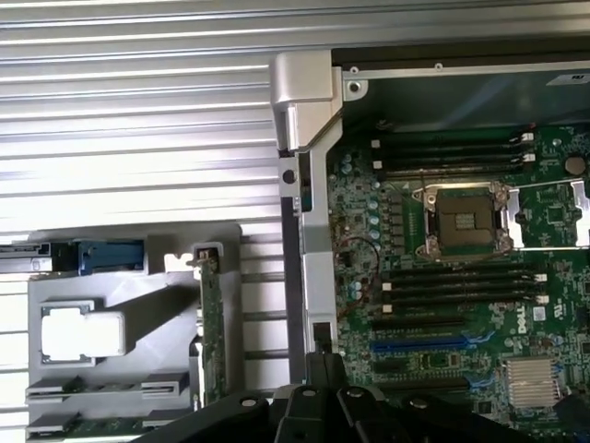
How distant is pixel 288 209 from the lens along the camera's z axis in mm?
362

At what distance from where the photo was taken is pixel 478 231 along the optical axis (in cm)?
35.7

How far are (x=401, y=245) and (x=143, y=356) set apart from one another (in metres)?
0.281

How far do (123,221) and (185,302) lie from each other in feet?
0.353

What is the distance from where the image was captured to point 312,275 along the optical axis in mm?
207

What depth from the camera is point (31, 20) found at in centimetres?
39.3

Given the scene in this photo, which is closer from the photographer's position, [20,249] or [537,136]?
[20,249]

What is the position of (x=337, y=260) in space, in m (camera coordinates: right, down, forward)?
(0.042, 0.034, 0.353)

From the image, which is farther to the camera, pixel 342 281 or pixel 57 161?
pixel 57 161

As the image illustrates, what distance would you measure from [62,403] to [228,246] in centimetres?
23.0

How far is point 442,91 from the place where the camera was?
0.814 feet

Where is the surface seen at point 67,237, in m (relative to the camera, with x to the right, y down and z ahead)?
(-0.235, 0.012, 0.373)

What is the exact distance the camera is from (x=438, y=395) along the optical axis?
1.157 feet

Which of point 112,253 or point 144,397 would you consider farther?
point 144,397

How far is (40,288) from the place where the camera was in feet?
1.205

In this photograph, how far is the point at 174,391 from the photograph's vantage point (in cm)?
34.2

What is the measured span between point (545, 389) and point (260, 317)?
28.4 cm
